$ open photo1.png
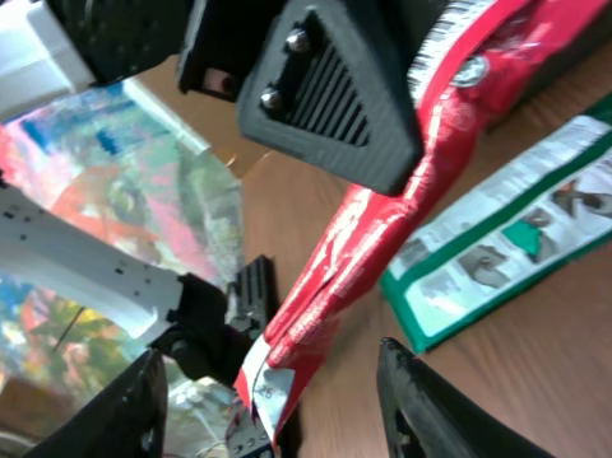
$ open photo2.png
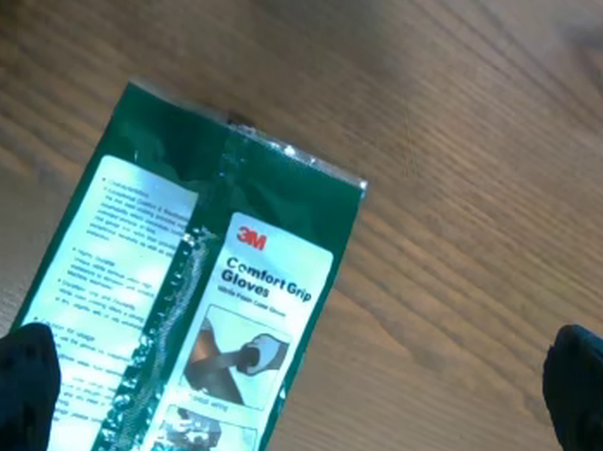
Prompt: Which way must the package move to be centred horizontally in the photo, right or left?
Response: right

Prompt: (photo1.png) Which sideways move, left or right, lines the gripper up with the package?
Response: right

